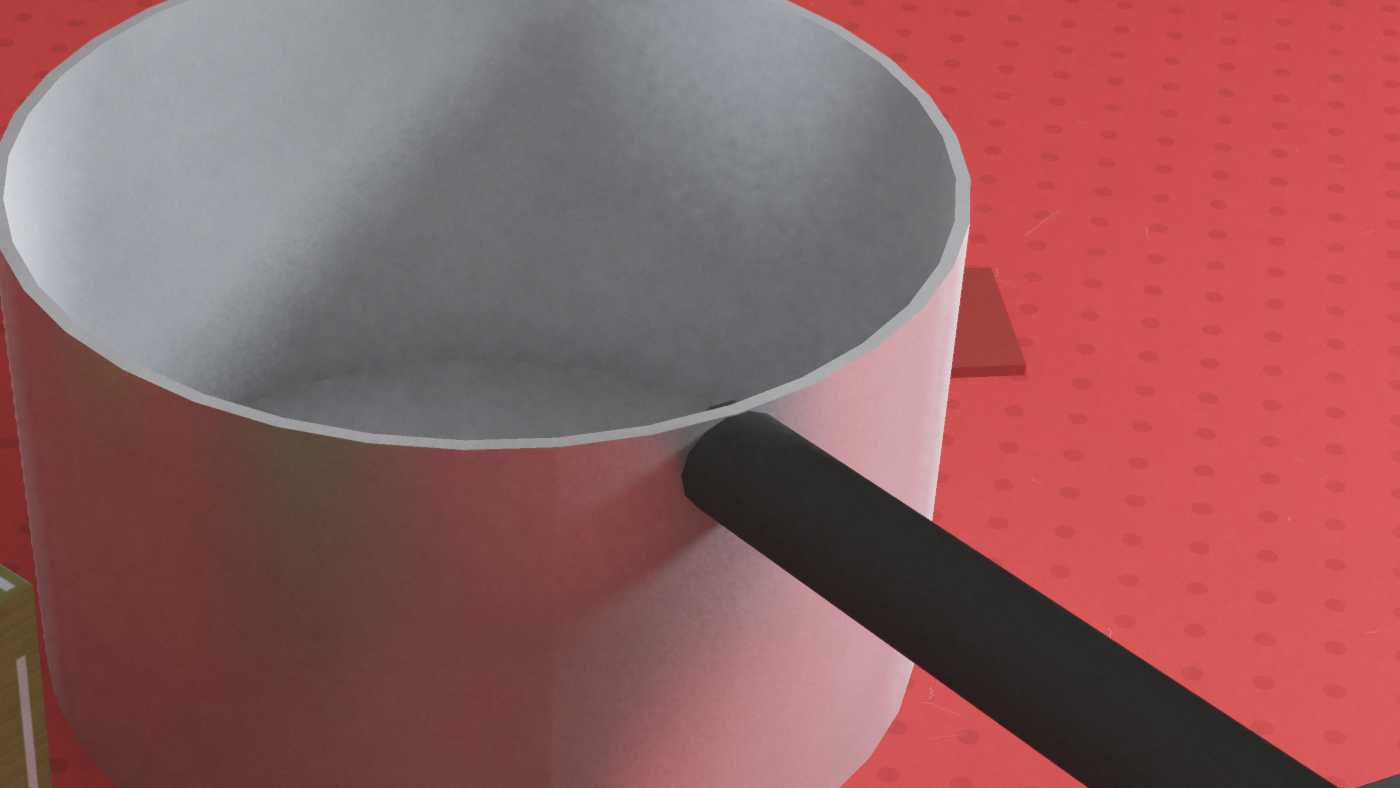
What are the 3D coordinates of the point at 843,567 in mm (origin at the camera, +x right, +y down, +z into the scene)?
(25, 30, 588)

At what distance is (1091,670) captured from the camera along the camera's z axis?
53.8cm

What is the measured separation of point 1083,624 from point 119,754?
9.37 inches

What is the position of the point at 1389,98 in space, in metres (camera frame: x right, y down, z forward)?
(0.197, -0.084, 0.972)

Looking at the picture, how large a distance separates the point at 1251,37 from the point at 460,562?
1.454ft

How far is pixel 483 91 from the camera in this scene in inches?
31.42

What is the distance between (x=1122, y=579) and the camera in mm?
781

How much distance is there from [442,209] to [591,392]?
0.058m

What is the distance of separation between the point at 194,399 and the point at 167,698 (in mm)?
80

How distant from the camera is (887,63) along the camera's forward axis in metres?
0.741

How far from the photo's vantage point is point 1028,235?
90.4 centimetres

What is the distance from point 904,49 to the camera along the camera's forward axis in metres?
0.986

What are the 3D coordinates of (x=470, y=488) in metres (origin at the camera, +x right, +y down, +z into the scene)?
(-0.042, 0.017, 0.622)

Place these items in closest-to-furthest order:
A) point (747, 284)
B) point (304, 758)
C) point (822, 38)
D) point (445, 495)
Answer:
point (445, 495) < point (304, 758) < point (822, 38) < point (747, 284)

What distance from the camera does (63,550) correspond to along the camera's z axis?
68.7 centimetres

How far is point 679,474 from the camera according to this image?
631 mm

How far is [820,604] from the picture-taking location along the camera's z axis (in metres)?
0.676

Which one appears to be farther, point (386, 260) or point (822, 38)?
point (386, 260)

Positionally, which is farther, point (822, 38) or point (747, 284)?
point (747, 284)

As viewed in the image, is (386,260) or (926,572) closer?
(926,572)

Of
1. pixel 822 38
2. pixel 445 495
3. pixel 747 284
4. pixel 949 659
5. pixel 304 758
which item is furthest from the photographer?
pixel 747 284

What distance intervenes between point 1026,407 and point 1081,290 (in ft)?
0.188

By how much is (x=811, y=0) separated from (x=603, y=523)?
0.406m
